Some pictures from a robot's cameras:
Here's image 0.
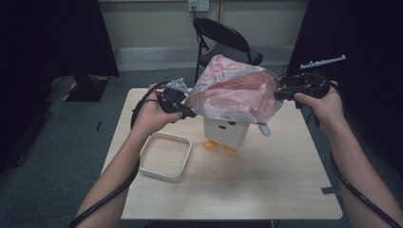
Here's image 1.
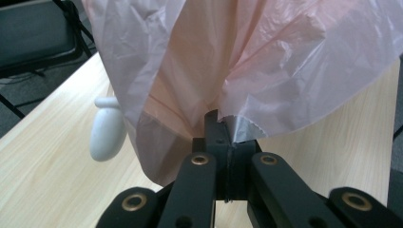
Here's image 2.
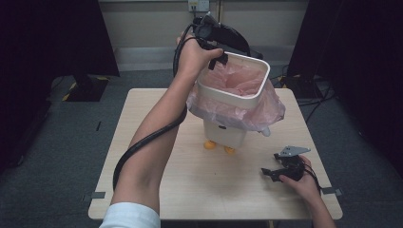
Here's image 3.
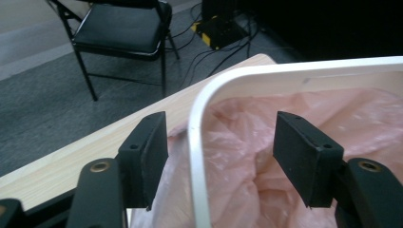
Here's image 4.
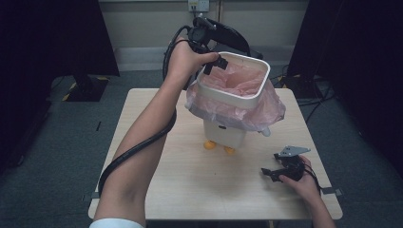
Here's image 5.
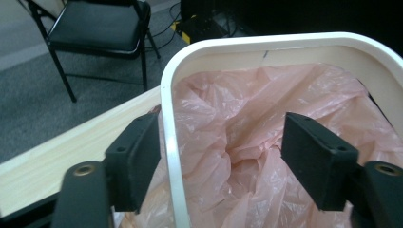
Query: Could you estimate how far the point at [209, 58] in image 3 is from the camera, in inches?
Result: Approximately 58.0 in.
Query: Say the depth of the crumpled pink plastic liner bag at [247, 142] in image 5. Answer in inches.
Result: It's 8.2 in away.
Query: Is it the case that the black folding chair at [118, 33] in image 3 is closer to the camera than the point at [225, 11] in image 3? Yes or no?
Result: yes
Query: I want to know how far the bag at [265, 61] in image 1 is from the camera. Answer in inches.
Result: Its depth is about 3.3 in.
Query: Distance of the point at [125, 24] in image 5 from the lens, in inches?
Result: The point at [125, 24] in image 5 sits about 37.5 in away.
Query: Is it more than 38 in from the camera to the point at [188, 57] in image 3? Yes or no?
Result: yes
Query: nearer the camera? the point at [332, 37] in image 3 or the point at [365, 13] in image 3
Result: That's the point at [365, 13] in image 3.
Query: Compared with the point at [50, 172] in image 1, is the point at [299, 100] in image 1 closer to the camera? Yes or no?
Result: yes
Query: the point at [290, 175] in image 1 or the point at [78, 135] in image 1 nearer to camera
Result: the point at [290, 175] in image 1
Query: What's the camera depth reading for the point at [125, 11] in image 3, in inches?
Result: Close to 39.3 in.
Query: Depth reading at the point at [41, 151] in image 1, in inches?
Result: That's 13.7 in.
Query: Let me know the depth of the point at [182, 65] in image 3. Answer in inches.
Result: The point at [182, 65] in image 3 sits about 55.8 in away.
